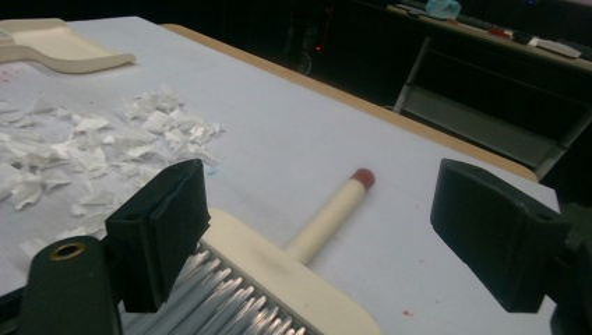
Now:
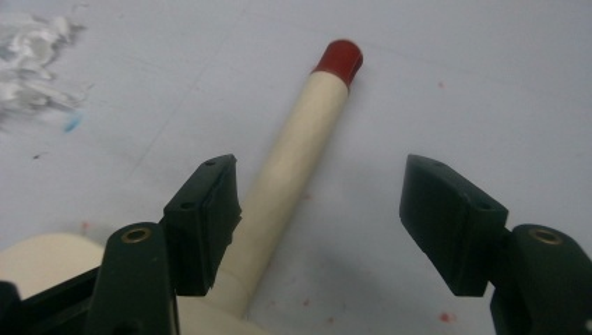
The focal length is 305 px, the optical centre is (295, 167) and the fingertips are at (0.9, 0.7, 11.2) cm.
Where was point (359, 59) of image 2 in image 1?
[373, 180]
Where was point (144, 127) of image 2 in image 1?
[251, 184]
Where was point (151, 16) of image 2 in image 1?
[261, 134]
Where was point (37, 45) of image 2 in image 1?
[204, 132]
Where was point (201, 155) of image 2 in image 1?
[280, 204]
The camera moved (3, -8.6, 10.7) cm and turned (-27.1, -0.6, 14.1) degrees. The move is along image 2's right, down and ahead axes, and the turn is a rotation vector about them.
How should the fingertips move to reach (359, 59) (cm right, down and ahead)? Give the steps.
In image 1: (373, 180)
Lens distortion: small
With the camera's turn undone = (373, 180) rotated by (27.1, 0.6, -14.1) degrees = (367, 5)
Parallax in y = 5 - 59 = -54 px
Pixels from centre = 5 - 167 = -162 px
Depth = (focal length × move down - pixels from centre × move ahead) / parallax = (305 × (-8.6) - (-162) × 10.7) / (-54) = (-2623 - (-1733.4)) / (-54) = -889.6 / (-54) = 16.5 cm
Right of the camera = (x - centre x) × depth / focal length = (359 - 295) × 16.5 / 305 = 3.5 cm
Down from the camera = (y - centre y) × depth / focal length = (59 - 167) × 16.5 / 305 = -5.8 cm
From the fingertips = (right, down, depth) - fingertips = (3.5, -5.8, 16.5) - (0.9, 0.7, 11.2) = (2.6, -6.5, 5.3) cm
Between the fingers? no
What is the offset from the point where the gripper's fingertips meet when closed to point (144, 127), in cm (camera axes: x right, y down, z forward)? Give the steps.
In image 1: (251, 184)
Lens distortion: small
With the camera's turn undone = (251, 184) rotated by (27.1, 0.6, -14.1) degrees = (238, 45)
Parallax in x = 238 - 144 = 94 px
Pixels from centre = 238 - 295 = -57 px
Depth = (focal length × move right - pixels from centre × move ahead) / parallax = (305 × 3 - (-57) × 10.7) / 94 = (915 - (-609.9)) / 94 = 1524.9 / 94 = 16.2 cm
Right of the camera = (x - centre x) × depth / focal length = (144 - 295) × 16.2 / 305 = -8.0 cm
Down from the camera = (y - centre y) × depth / focal length = (127 - 167) × 16.2 / 305 = -2.1 cm
From the fingertips = (right, down, depth) - fingertips = (-8.0, -2.1, 16.2) - (0.9, 0.7, 11.2) = (-8.9, -2.8, 5.0) cm
Between the fingers? no
